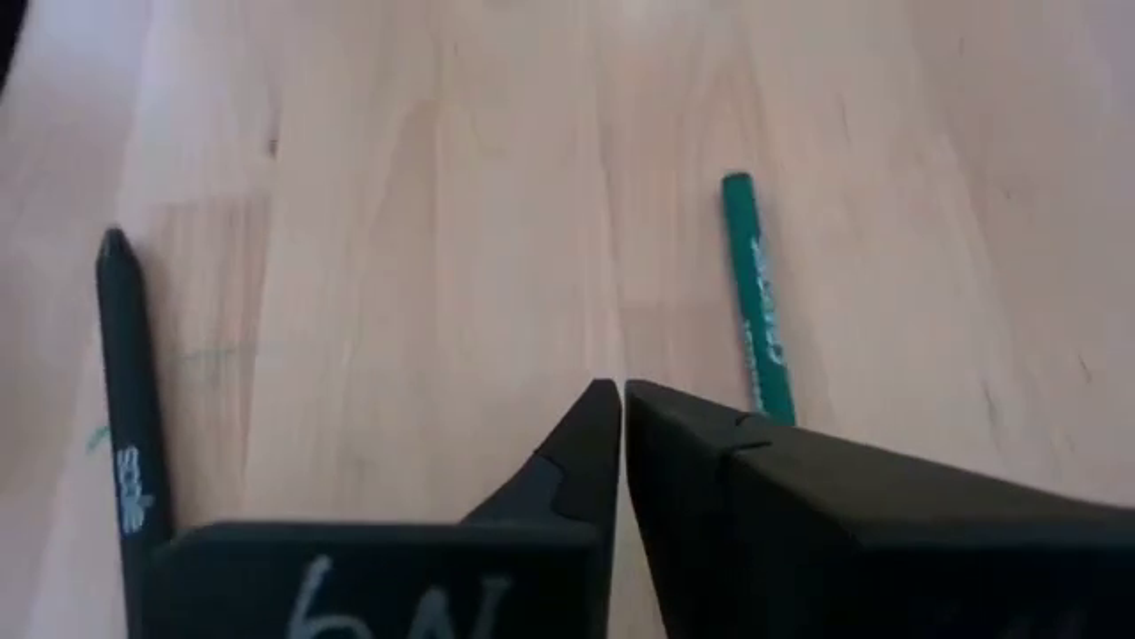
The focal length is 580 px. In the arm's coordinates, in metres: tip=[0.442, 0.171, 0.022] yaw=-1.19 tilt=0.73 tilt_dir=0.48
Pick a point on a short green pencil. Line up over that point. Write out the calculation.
Short green pencil: pixel (738, 197)
Where the gripper would land: (620, 445)
Error right in the image ≈ 0.034 m
Error up in the image ≈ 0.064 m
Image right, in the arm's axes = (cos(yaw), sin(yaw)) = (cos(-1.19), sin(-1.19)) = (0.372, -0.928)
Image up, in the arm's axes = (-sin(yaw), cos(yaw)) = (0.928, 0.372)
Move = error right × image right + error up × image up = 0.034 × (0.372, -0.928) + 0.064 × (0.928, 0.372) = (0.072, -0.008) m
New position = tip + move = (0.442, 0.171) + (0.072, -0.008) = (0.514, 0.163) m
Distance to move = √(0.072² + (-0.008)²) = 0.072 m
Lined up already (within 0.02 m)? 0.072 ≥ 0.02, so no
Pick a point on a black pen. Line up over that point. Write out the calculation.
Black pen: pixel (128, 347)
Where the gripper would land: (620, 445)
Error right in the image ≈ -0.126 m
Error up in the image ≈ 0.025 m
Image right, in the arm's axes = (cos(yaw), sin(yaw)) = (cos(-1.19), sin(-1.19)) = (0.372, -0.928)
Image up, in the arm's axes = (-sin(yaw), cos(yaw)) = (0.928, 0.372)
Move = error right × image right + error up × image up = -0.126 × (0.372, -0.928) + 0.025 × (0.928, 0.372) = (-0.024, 0.126) m
New position = tip + move = (0.442, 0.171) + (-0.024, 0.126) = (0.418, 0.297) m
Distance to move = √((-0.024)² + 0.126²) = 0.128 m
Lined up already (within 0.02 m)? 0.128 ≥ 0.02, so no
